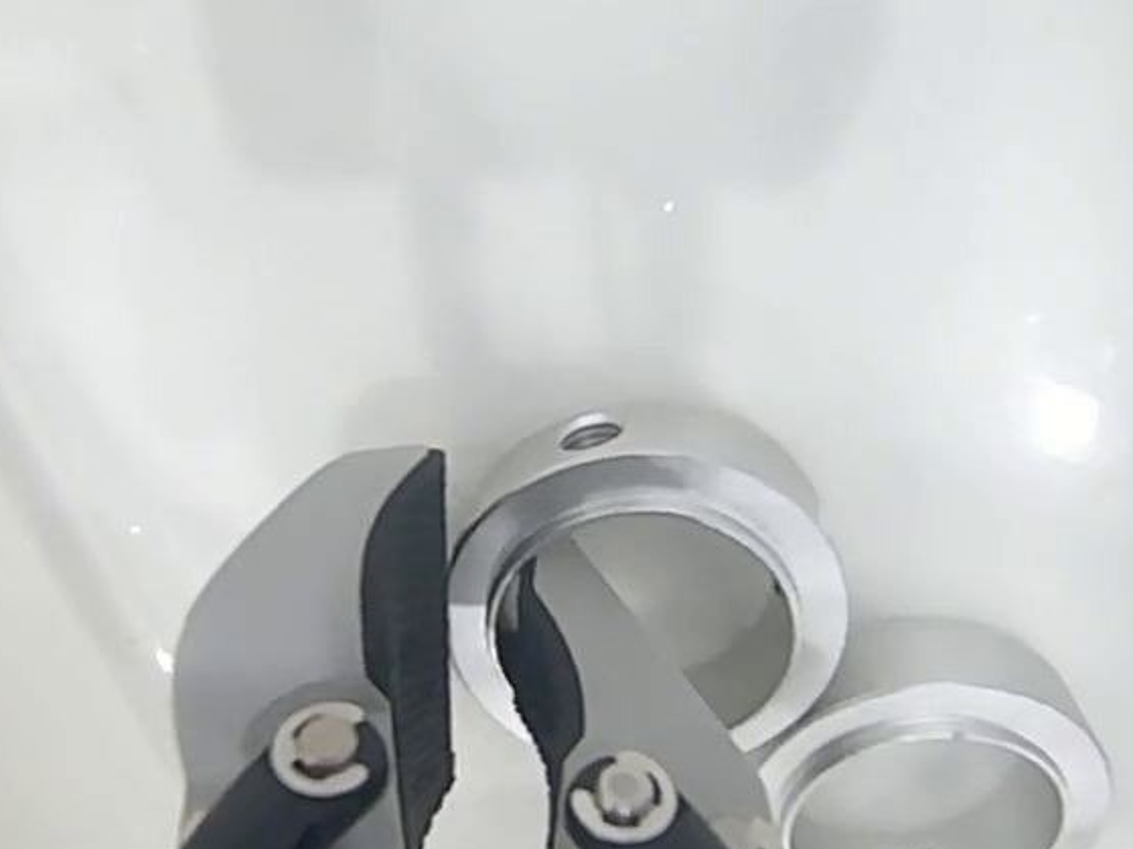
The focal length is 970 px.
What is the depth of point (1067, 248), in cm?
10.4
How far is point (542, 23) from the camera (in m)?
0.098
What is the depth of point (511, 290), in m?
0.113
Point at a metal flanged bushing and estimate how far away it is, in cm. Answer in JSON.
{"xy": [752, 604], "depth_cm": 12.5}
